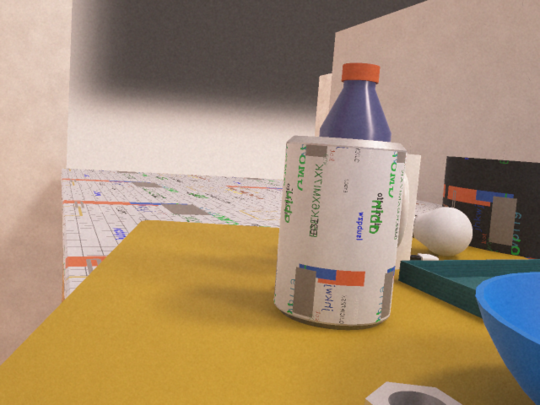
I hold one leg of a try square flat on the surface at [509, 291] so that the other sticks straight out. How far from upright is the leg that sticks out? 67°
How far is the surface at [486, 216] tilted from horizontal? 88°
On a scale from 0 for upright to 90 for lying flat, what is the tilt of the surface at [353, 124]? 25°
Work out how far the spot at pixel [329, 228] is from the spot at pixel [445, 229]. 0.28m
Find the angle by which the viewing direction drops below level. 6°
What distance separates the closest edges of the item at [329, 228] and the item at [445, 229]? 0.21m
